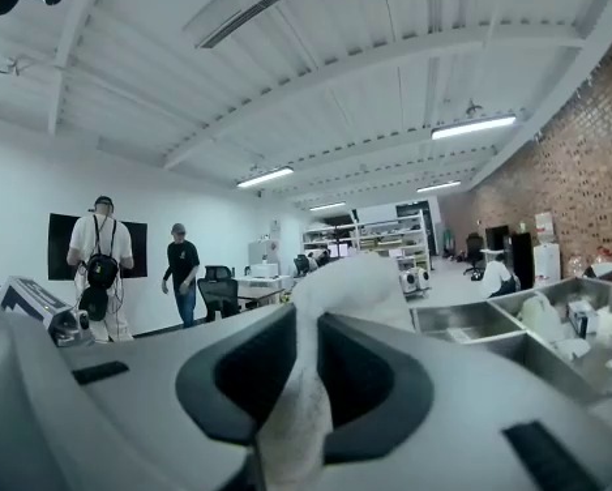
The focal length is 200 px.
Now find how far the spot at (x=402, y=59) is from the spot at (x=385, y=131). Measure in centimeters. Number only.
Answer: 151.3
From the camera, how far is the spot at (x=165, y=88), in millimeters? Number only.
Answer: 1293
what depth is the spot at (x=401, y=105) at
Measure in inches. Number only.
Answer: 73.0
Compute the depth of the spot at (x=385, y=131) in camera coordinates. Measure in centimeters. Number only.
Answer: 247.3
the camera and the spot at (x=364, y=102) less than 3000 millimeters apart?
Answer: Yep.
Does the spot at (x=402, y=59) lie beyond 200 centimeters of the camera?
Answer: Nope.
